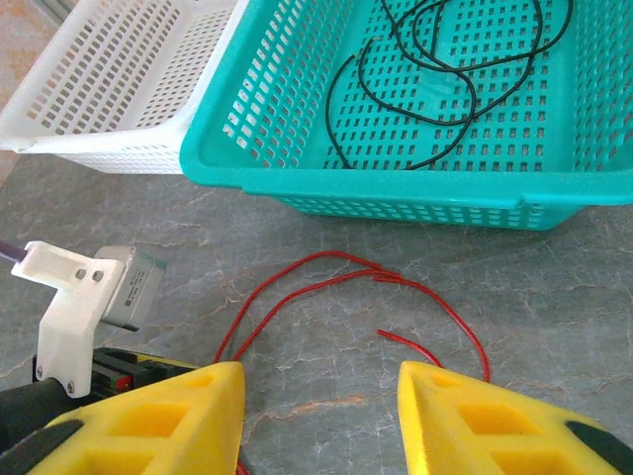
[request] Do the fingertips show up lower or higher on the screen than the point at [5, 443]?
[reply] Higher.
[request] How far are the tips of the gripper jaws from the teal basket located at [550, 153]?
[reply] 9.8 in.
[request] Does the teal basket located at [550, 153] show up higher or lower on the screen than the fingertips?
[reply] Higher.
